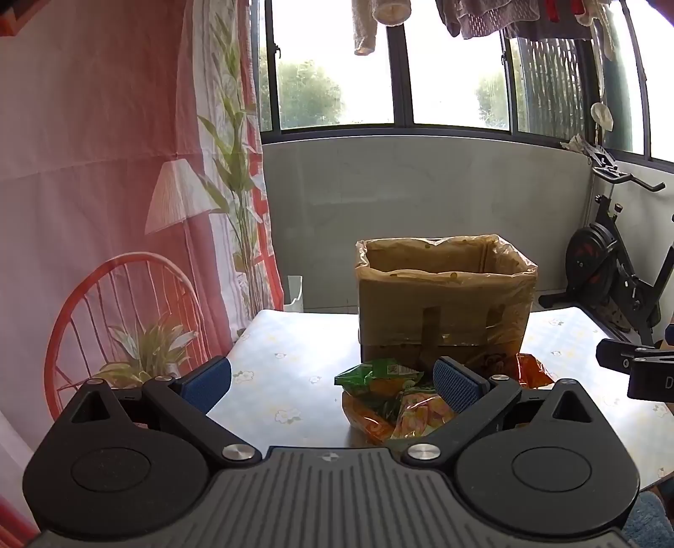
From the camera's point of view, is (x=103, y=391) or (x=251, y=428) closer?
(x=103, y=391)

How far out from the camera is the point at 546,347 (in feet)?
1.887

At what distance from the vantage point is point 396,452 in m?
0.061

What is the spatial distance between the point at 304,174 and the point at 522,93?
1542 mm

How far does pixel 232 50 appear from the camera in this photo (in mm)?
665

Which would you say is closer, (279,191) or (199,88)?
(199,88)

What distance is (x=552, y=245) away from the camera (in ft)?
5.610

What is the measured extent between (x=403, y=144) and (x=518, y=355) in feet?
4.551

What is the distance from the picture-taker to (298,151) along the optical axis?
1549 mm

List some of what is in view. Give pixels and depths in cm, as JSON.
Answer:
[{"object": "printed curtain", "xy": [105, 190], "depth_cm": 34.3}]

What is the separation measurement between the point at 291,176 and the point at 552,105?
1861 millimetres

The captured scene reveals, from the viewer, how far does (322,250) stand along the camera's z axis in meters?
1.759

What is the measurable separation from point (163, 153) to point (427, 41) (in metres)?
1.745

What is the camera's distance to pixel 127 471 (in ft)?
0.150

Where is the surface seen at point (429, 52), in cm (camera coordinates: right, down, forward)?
(58.4, -136.8, 141.8)

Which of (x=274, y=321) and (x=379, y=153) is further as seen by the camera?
(x=379, y=153)

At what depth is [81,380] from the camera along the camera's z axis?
0.294 m

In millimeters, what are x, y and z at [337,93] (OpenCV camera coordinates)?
(39, -1079, 1550)
